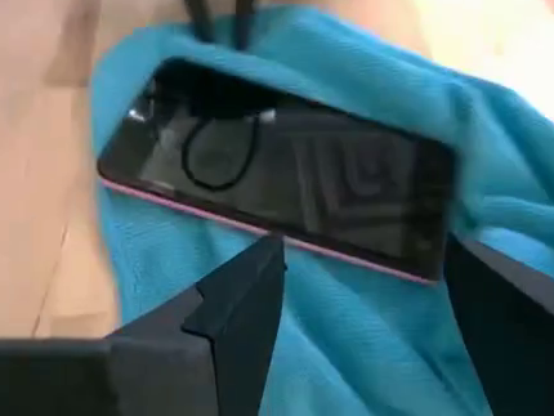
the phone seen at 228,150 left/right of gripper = left
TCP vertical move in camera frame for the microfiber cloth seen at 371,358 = down
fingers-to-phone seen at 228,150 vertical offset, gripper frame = up by 0.4 cm
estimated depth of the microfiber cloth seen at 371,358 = 15.9 cm
